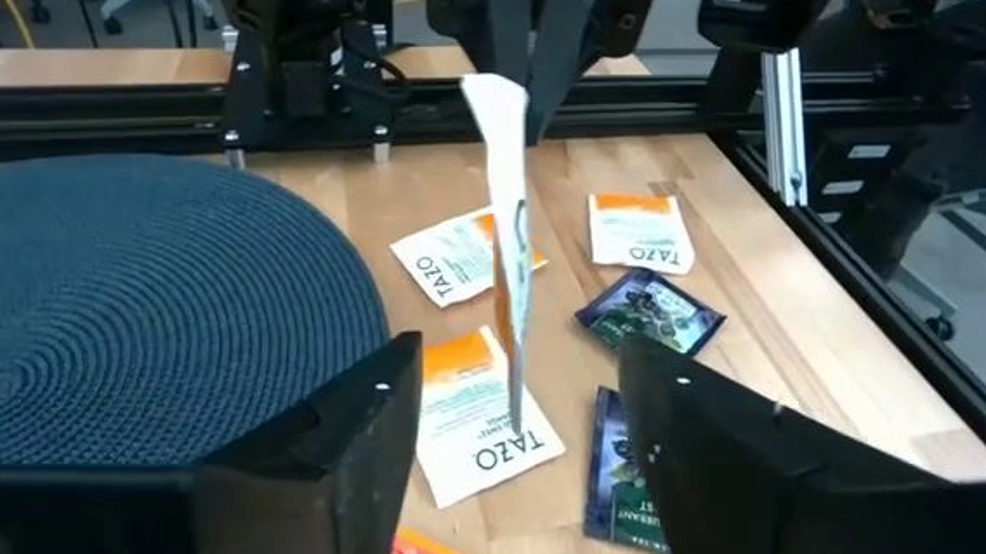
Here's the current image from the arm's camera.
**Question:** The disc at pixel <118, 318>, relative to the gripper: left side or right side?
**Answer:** left

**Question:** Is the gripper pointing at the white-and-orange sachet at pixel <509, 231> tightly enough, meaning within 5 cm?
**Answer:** yes

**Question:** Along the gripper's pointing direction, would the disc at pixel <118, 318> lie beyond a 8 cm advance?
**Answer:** yes

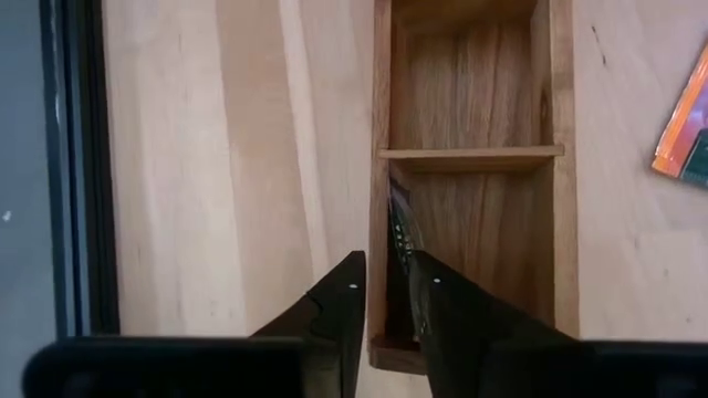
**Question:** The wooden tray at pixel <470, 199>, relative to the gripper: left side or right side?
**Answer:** right

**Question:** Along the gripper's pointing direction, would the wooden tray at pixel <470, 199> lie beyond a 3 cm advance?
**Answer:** yes

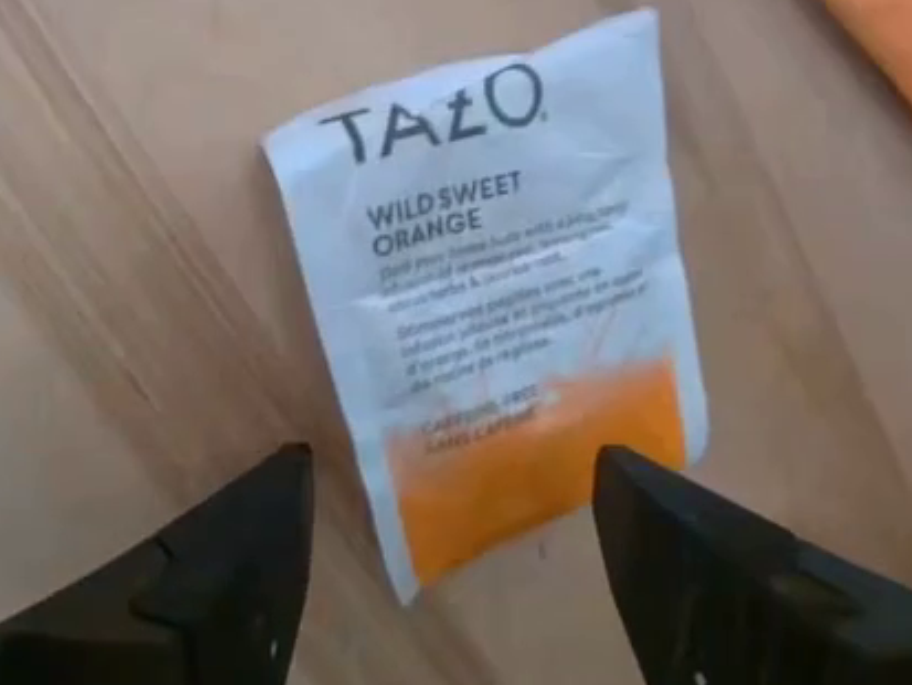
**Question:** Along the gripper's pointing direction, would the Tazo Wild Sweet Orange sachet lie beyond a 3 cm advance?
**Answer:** no

